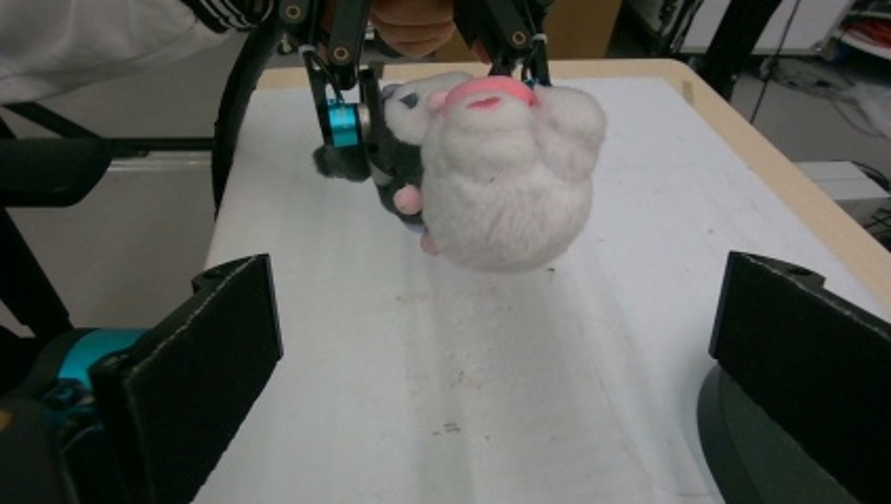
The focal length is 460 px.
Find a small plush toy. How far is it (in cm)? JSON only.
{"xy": [499, 139], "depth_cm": 10.8}
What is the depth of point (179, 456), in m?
0.062
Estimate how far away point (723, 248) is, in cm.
37.7
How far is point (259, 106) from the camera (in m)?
0.490
